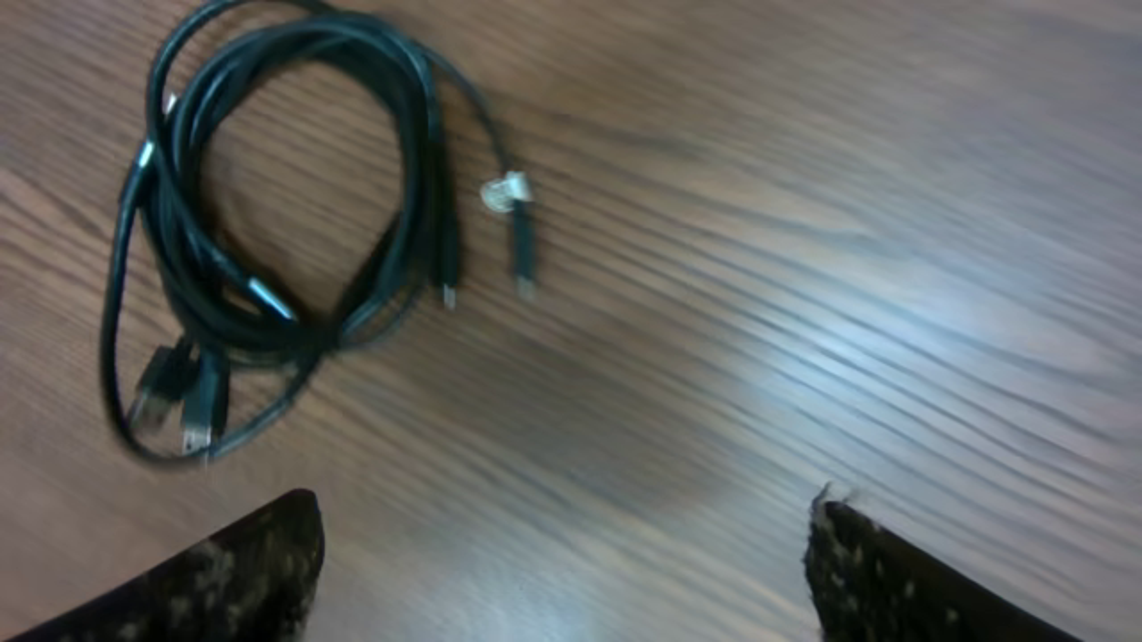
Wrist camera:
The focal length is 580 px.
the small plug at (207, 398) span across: 0.6 inches
